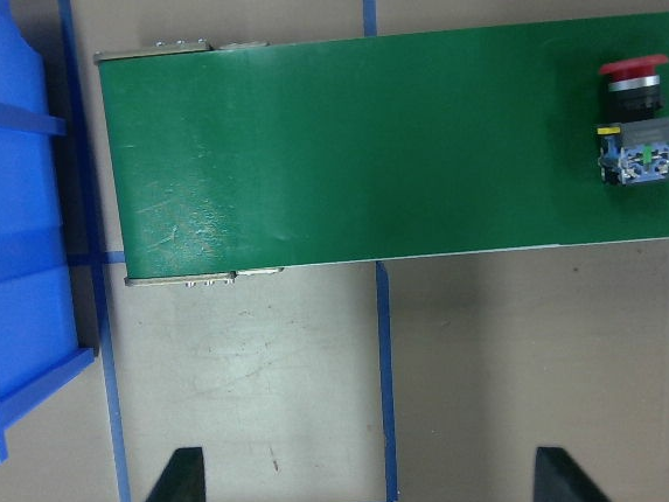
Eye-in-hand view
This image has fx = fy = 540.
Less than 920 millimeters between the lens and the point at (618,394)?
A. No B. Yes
B
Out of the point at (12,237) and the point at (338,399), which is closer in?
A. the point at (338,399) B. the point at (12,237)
B
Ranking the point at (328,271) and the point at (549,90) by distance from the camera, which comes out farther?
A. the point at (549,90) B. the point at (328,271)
B
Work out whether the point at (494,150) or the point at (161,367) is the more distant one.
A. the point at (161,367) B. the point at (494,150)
A
